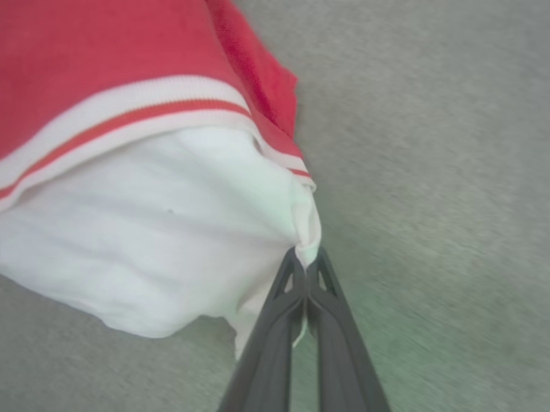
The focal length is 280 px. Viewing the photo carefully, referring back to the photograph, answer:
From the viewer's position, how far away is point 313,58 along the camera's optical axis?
6.08 inches

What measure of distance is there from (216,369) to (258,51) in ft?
0.485

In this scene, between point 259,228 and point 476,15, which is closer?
point 259,228

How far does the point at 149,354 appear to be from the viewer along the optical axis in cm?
13.7

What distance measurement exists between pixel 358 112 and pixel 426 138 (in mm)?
38

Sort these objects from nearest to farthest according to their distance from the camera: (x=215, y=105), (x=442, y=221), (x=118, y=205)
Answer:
(x=215, y=105)
(x=118, y=205)
(x=442, y=221)

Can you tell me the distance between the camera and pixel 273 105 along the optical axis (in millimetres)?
129

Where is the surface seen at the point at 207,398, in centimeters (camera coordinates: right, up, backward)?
(-3.1, -8.9, -13.2)

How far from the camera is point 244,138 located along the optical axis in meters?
0.085

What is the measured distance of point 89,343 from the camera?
5.59 inches

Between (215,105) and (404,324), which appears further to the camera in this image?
(404,324)

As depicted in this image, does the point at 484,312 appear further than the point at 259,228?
Yes

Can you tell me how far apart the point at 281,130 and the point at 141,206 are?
6.6 cm

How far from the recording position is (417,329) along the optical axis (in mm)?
126

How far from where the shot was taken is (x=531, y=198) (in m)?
0.133

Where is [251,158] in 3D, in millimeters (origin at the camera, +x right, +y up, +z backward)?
(-7, 14, -86)

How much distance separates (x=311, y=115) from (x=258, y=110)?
0.106 feet

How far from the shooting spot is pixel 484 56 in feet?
0.496

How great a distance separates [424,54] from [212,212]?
0.147 m

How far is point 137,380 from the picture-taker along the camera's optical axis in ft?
0.449

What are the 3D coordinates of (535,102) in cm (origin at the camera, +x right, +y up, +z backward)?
(14.7, 5.9, -14.4)

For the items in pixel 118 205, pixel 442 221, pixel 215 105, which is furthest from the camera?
pixel 442 221

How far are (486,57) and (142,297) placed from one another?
21.4 cm
